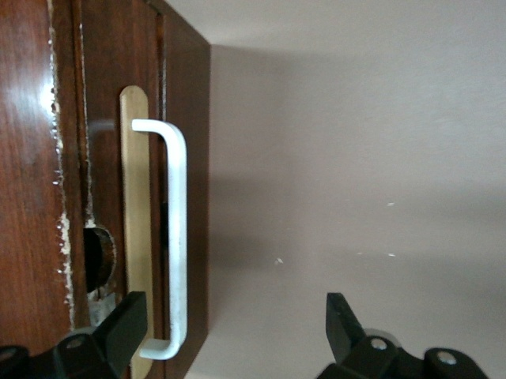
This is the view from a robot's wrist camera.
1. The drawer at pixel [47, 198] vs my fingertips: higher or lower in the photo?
higher
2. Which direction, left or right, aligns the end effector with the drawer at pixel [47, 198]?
left
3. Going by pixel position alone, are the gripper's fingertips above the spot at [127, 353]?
yes
